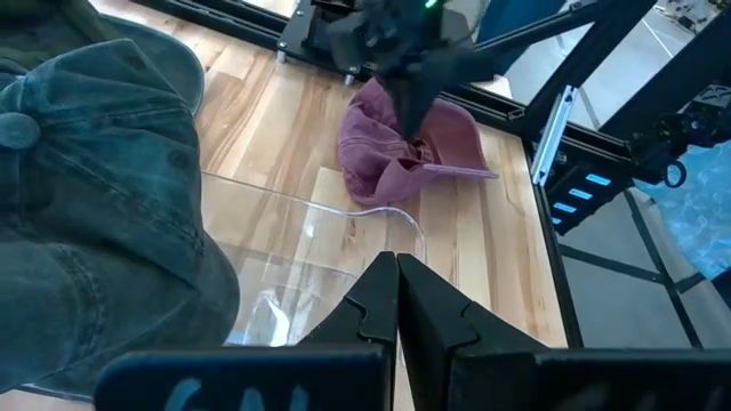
<question>Need the camera-distance difference: point (375,40) minus point (350,312). Roughly is fine.</question>
<answer>265 millimetres.</answer>
<question>Compute the depth of point (549,93) in camera coordinates. Roughly is fine.</question>
<answer>594 millimetres.</answer>
<question>depth of point (310,111)
Roughly is fine.</question>
<answer>511 millimetres.</answer>
<question>Which has more distance from the camera: point (30,287) or point (237,305)?</question>
<answer>Point (237,305).</answer>
<question>From the camera, how far is point (447,311)? Roughly is fine.</question>
<answer>71 millimetres.</answer>
